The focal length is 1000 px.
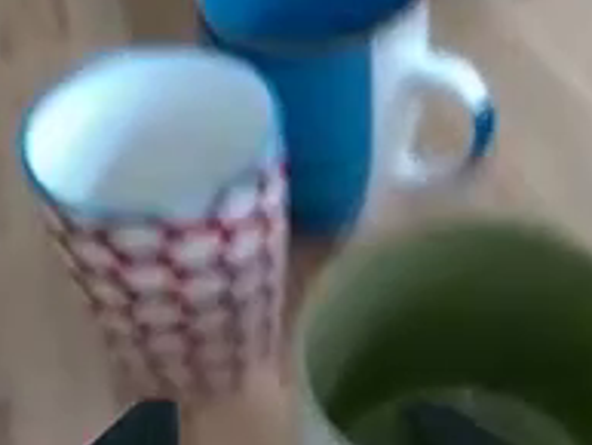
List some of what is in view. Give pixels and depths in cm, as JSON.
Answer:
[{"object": "olive mug", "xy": [473, 379], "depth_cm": 33.9}]

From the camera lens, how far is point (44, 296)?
41.0 centimetres

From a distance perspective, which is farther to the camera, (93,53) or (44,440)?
(93,53)

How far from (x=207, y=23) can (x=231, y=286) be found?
0.104 m

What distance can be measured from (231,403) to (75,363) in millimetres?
66

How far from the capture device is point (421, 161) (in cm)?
45.2

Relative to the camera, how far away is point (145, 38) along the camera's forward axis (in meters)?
0.548

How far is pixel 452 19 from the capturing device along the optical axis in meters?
0.537

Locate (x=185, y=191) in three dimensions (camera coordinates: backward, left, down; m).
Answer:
(-0.362, 0.041, -0.011)

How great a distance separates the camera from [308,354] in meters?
0.274

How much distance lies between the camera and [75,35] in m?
0.557

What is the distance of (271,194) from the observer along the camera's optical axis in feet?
1.017

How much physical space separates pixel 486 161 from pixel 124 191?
0.574ft

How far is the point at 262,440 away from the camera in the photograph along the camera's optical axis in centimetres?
35.0

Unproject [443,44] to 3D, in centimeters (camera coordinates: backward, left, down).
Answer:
(-52.1, -7.3, -9.0)

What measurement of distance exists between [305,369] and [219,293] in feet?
0.206
